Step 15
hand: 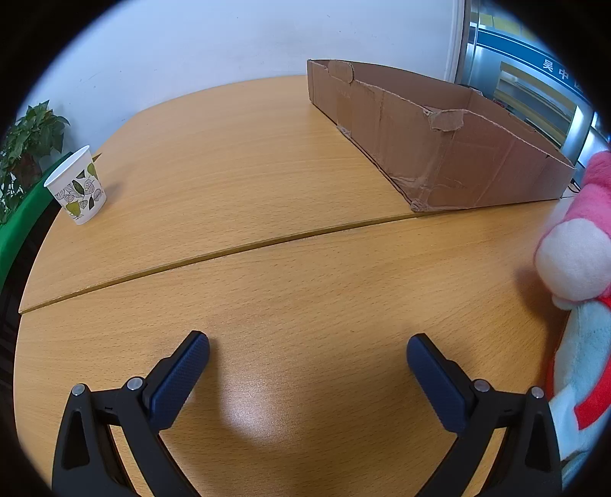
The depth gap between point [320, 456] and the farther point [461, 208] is 93mm.
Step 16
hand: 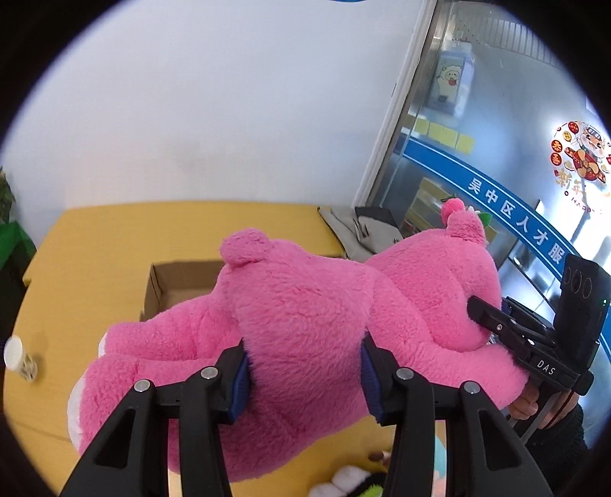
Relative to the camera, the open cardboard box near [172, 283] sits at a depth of 432mm.
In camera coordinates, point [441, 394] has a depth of 67mm.
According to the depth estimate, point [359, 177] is 1003mm from the camera.
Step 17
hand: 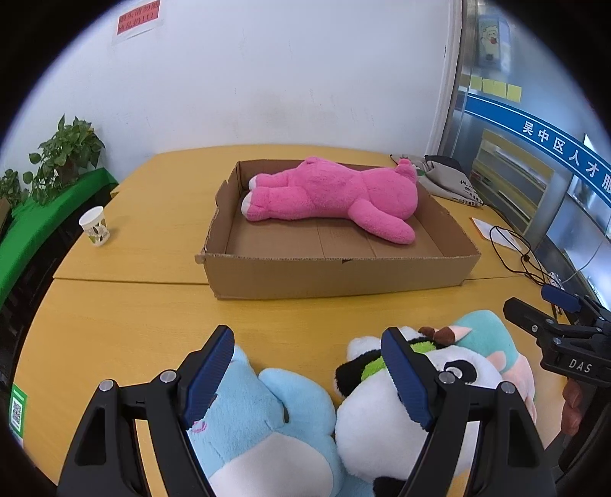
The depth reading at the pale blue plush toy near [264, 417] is 148mm.
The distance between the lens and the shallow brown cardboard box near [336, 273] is 297mm.
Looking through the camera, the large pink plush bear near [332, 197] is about 417mm away.
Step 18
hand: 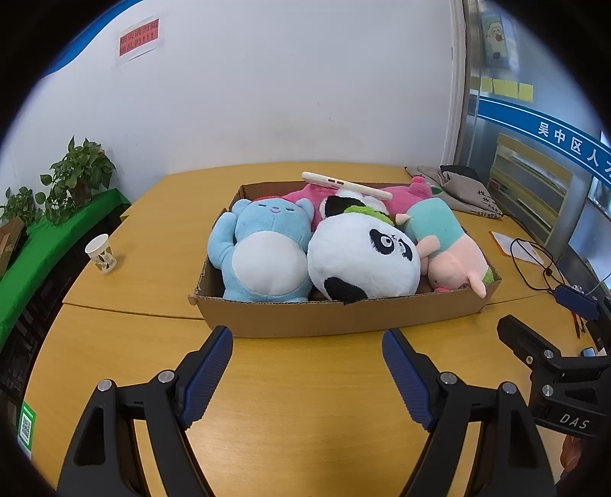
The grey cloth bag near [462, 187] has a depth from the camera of 653mm.
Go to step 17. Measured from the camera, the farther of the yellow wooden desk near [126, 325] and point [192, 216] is point [192, 216].
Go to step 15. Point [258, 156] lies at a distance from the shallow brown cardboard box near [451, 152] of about 184mm.
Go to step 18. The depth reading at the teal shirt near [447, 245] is 294mm.
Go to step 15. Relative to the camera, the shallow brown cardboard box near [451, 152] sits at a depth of 125mm.
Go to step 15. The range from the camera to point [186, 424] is 88mm.
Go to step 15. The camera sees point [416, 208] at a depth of 170mm.
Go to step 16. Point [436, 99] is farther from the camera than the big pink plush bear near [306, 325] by 613mm.
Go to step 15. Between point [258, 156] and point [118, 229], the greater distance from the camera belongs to point [258, 156].
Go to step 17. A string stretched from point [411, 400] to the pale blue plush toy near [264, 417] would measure 121mm.
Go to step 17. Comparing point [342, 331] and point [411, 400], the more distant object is point [342, 331].
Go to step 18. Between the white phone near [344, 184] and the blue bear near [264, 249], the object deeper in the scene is the white phone.
